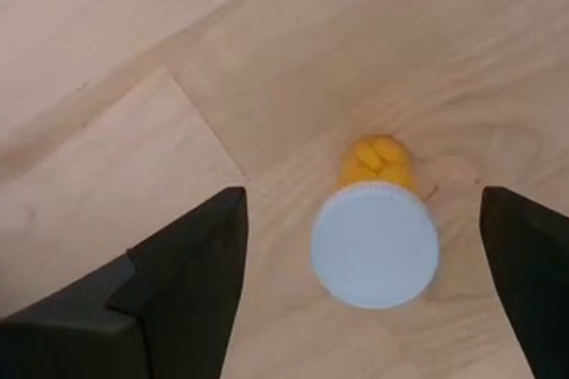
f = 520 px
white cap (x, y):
<376, 248>
